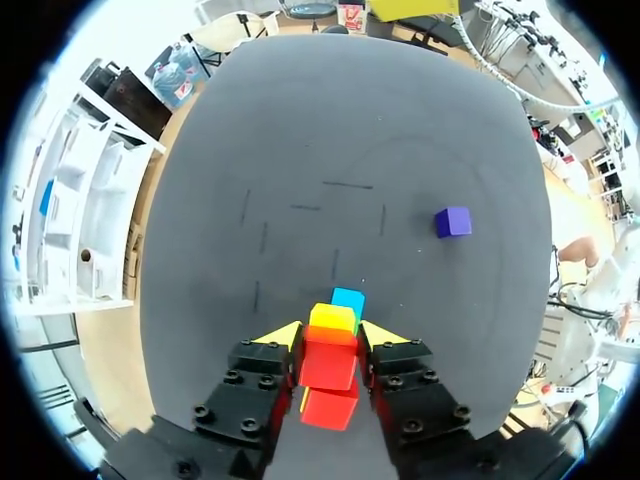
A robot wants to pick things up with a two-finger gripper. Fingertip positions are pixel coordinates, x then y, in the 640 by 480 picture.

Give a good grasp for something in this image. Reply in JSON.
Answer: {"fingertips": [[443, 198], [451, 253]]}

